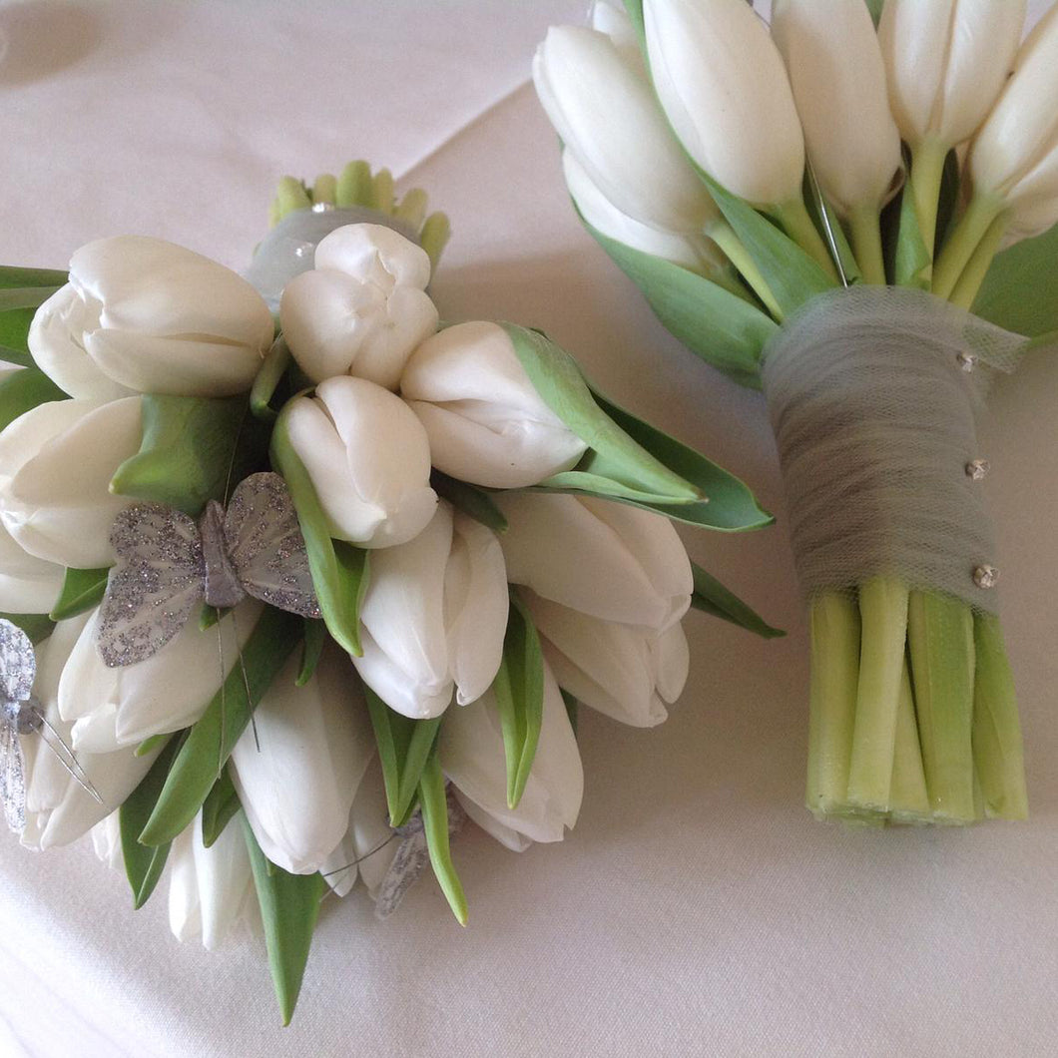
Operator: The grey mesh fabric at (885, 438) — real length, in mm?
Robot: 84
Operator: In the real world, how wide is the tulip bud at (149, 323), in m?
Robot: 0.035
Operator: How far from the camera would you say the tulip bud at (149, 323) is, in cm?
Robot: 35.0
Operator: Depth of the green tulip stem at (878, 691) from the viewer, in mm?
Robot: 418
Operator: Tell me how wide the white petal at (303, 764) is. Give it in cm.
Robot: 3.2
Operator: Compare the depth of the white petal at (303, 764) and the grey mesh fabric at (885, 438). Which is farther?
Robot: grey mesh fabric
